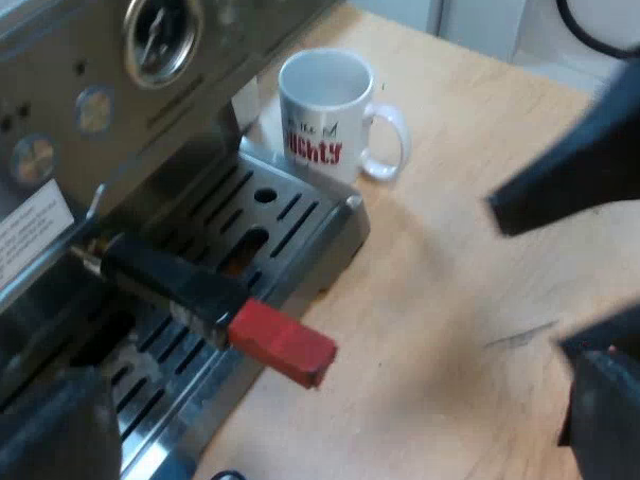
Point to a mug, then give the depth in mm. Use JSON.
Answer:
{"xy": [324, 112], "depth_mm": 526}

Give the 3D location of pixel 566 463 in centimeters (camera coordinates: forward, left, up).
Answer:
(43.6, -16.8, -15.3)

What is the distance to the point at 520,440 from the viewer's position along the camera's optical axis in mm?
446

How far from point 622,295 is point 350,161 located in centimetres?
25.3

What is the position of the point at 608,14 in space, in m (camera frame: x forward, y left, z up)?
(1.607, -0.713, 0.557)

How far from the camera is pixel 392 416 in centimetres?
45.8

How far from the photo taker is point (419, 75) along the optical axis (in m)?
0.701

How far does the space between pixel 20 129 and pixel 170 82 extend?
2.98 inches

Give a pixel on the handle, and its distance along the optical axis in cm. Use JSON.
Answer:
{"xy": [174, 282], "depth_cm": 29.4}

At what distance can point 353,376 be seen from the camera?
47.8 centimetres

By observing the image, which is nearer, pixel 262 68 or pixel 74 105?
pixel 74 105

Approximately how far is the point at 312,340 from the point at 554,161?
12.3 cm

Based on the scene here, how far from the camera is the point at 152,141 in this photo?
288 millimetres

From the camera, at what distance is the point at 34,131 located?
0.230m

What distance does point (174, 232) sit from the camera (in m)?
0.495

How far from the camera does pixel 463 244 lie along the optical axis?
1.825 ft

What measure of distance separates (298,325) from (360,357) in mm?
215

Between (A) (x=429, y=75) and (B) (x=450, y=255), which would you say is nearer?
(B) (x=450, y=255)

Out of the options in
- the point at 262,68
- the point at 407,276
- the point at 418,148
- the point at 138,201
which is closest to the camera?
the point at 262,68
